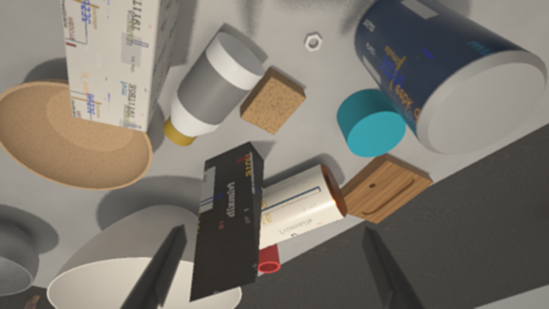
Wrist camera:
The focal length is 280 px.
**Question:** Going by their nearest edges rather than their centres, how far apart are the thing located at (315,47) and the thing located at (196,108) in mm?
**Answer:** 39

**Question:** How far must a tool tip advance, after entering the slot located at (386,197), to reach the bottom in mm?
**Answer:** 4

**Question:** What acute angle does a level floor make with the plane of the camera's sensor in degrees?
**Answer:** 43

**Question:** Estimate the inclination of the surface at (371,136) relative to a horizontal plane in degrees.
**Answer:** 0

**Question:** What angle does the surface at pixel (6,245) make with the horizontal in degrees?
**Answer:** 81

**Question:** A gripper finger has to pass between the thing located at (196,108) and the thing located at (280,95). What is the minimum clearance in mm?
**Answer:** 9

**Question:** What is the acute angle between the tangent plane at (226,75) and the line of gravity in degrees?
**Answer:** 76

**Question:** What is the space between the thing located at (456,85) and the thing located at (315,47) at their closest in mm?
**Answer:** 28

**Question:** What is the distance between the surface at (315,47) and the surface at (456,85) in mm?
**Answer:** 126

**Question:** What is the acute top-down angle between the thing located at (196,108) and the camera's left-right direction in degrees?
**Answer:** 48

